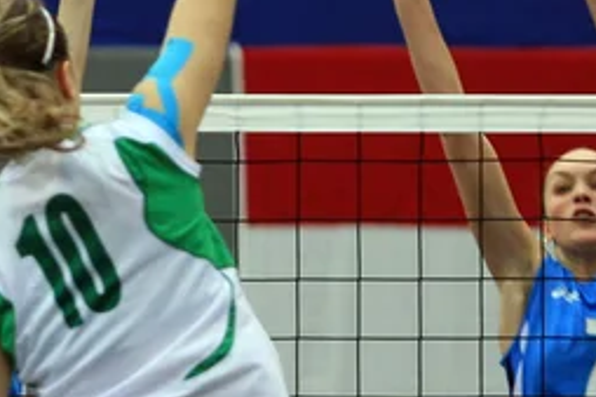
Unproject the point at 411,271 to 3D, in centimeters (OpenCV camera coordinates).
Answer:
(36, 23, 1290)

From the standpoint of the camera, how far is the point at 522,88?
42.4 ft

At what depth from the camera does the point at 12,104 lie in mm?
5341

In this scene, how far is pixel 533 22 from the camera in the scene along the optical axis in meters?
12.9

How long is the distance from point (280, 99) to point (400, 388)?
3.45 metres

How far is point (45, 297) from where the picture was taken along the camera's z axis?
17.8ft

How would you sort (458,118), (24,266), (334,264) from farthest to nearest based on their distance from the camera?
1. (334,264)
2. (458,118)
3. (24,266)

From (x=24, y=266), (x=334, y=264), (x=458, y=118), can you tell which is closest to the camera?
(x=24, y=266)

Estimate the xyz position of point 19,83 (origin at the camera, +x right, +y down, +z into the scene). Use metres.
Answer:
(-0.37, -0.15, 5.41)

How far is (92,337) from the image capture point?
5.43m

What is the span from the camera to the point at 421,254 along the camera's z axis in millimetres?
12090

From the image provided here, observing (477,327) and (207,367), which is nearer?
(207,367)

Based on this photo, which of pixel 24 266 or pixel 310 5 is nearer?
pixel 24 266

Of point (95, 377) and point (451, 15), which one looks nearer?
point (95, 377)

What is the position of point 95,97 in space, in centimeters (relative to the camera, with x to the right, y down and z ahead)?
(-46, -23, 925)

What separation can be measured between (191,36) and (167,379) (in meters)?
0.59

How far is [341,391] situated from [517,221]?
3.46 meters

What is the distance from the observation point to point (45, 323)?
17.9 ft

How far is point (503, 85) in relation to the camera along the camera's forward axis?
42.3 feet

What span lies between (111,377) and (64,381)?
0.22 ft

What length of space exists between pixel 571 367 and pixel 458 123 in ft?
1.98

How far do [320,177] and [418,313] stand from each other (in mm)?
844

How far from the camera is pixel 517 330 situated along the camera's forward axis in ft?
30.3
